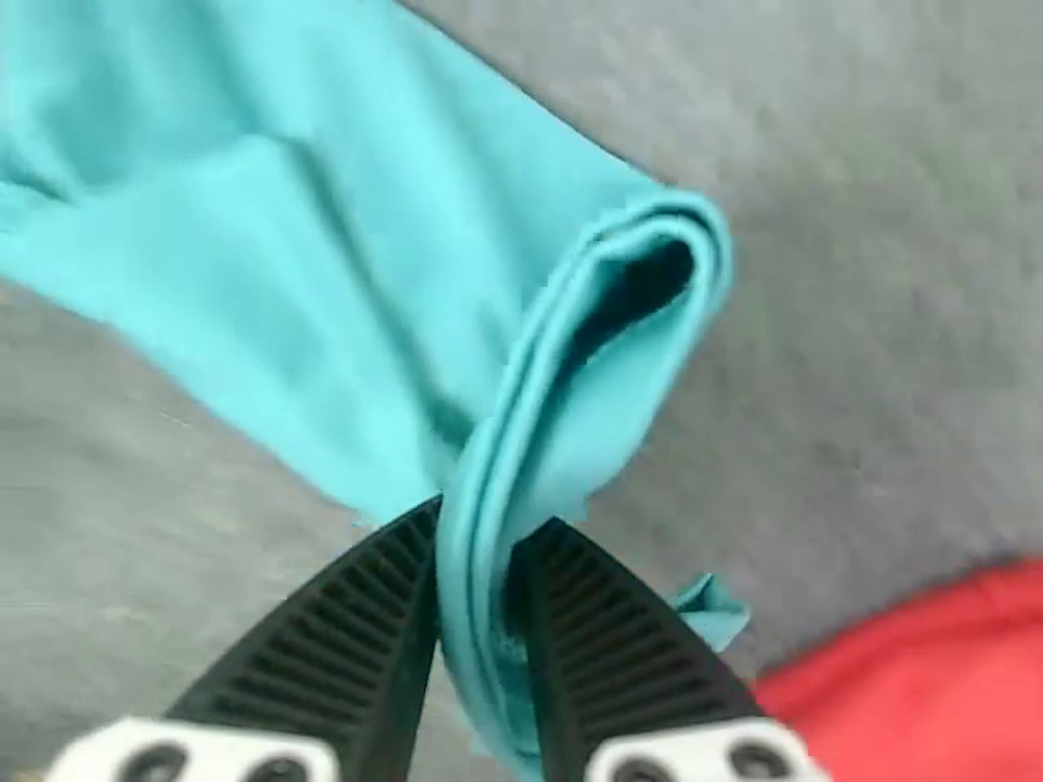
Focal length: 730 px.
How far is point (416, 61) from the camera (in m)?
0.21
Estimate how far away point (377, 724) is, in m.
0.08
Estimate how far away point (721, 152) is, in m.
0.23
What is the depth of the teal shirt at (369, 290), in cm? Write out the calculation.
Real span ≈ 13.7 cm
Opposite edges: (235, 426), (547, 110)
Span in the image = √((547 − 235)² + (426 − 110)²) = 444 px
Depth = focal length × real span ÷ span in the image = 730 × 13.7 ÷ 444 = 22.5 cm
